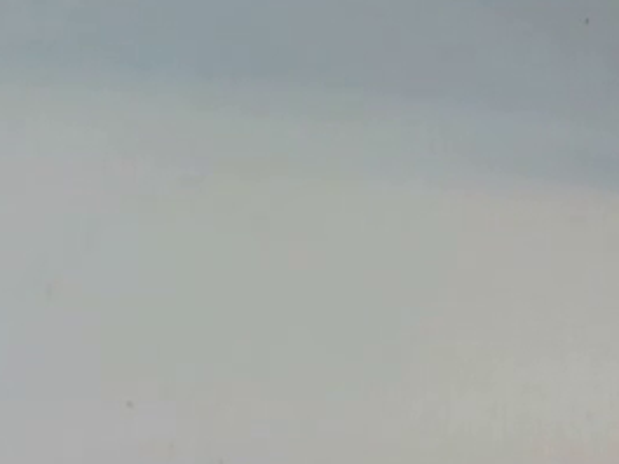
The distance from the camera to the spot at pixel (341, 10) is 0.517 m.
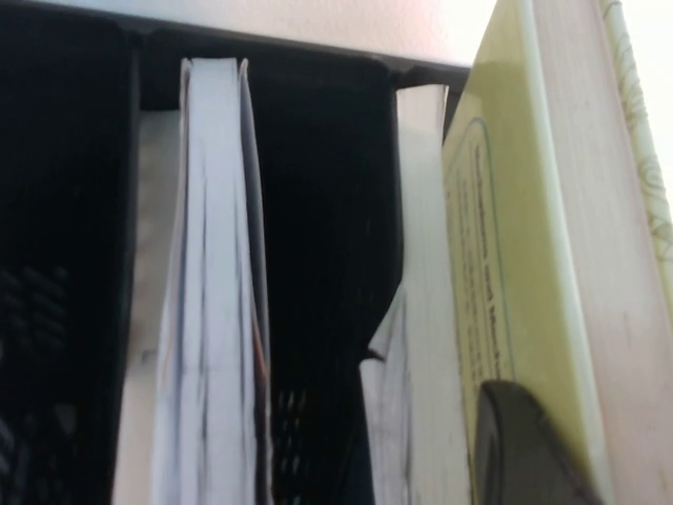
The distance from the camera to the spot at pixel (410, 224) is 0.173 m.
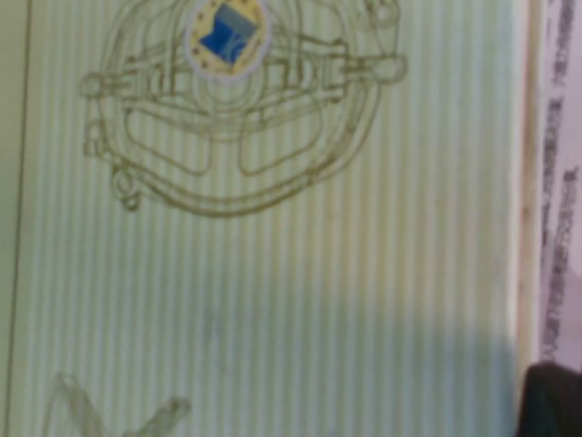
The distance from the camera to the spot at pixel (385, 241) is 0.137 m.
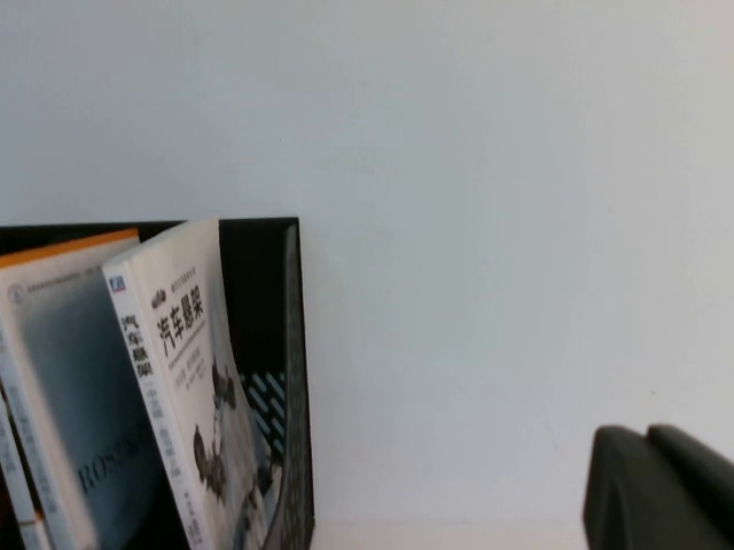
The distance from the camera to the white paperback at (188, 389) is 0.447 m.
